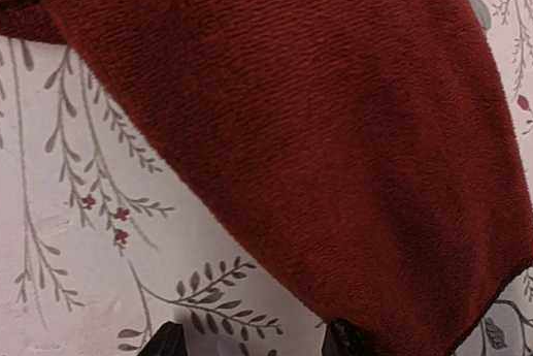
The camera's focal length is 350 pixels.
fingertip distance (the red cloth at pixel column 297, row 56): 0.08 meters
